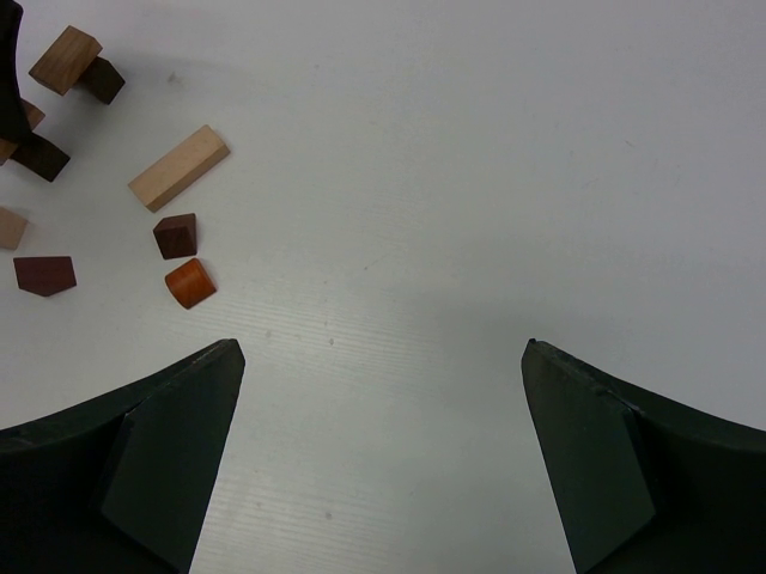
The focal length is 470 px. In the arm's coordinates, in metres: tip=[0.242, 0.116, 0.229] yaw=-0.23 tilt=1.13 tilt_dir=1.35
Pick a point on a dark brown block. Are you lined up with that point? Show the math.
Dark brown block: pixel (41, 275)
Going straight down, the gripper lands at: (390, 390)
Offset right in the image ≈ -0.289 m
Offset up in the image ≈ 0.091 m
Image right, in the arm's axes = (cos(yaw), sin(yaw)) = (cos(-0.23), sin(-0.23)) = (0.974, -0.228)
Image up, in the arm's axes = (-sin(yaw), cos(yaw)) = (0.228, 0.974)
Move = offset right × image right + offset up × image up = -0.289 × (0.974, -0.228) + 0.091 × (0.228, 0.974) = (-0.261, 0.155) m
Goal = tip + move = (0.242, 0.116) + (-0.261, 0.155) = (-0.019, 0.271) m
Distance to move = √((-0.261)² + 0.155²) = 0.304 m
Lined up (within 0.02 m)? 0.304 ≥ 0.02, so no
